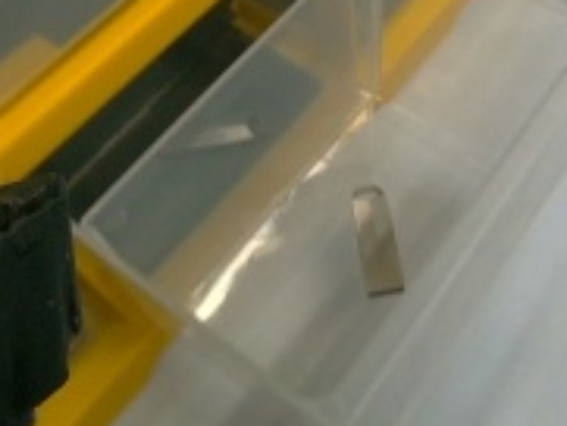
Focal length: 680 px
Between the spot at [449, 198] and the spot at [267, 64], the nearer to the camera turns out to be the spot at [267, 64].
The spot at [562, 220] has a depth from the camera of 246 millimeters.
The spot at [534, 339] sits 228 millimeters from the camera.
